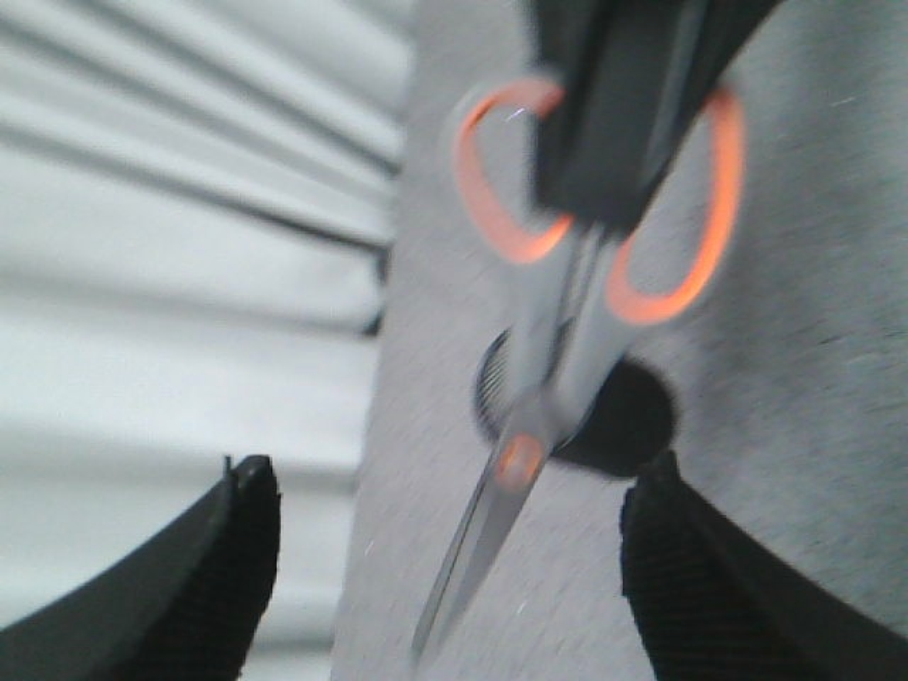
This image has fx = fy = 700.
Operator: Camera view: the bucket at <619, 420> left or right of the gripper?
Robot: right
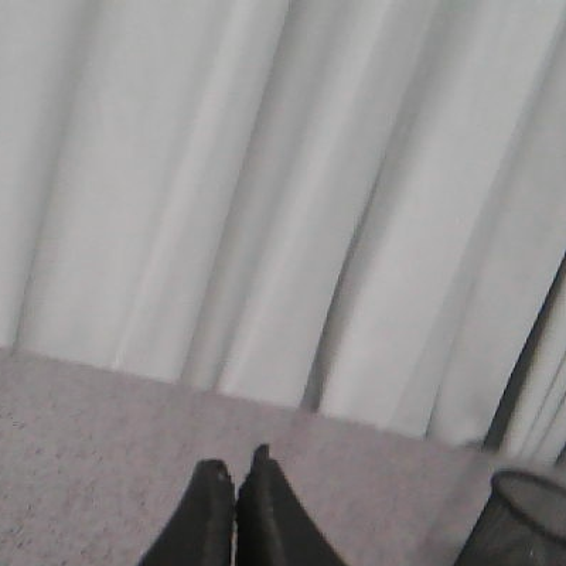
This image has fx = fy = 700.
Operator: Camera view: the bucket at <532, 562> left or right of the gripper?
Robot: right
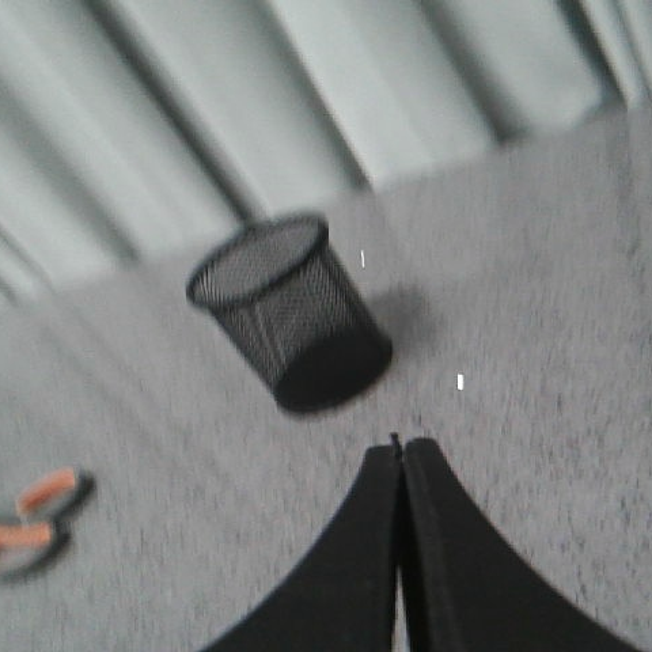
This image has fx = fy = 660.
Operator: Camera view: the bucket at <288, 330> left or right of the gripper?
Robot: left
